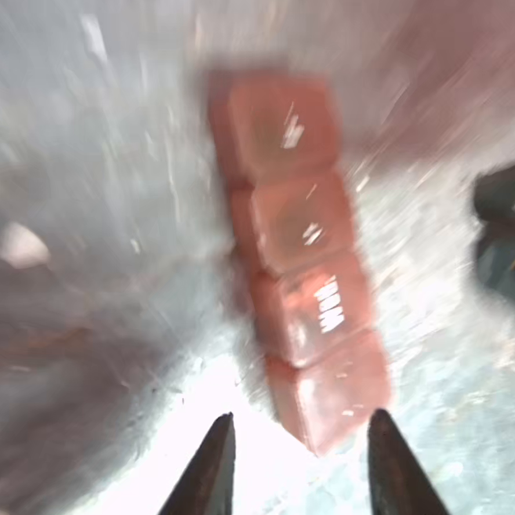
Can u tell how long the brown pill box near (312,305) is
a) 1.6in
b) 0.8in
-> a
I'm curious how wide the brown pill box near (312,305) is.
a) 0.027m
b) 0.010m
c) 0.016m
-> a
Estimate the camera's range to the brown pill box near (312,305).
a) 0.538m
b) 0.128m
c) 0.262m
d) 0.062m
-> b
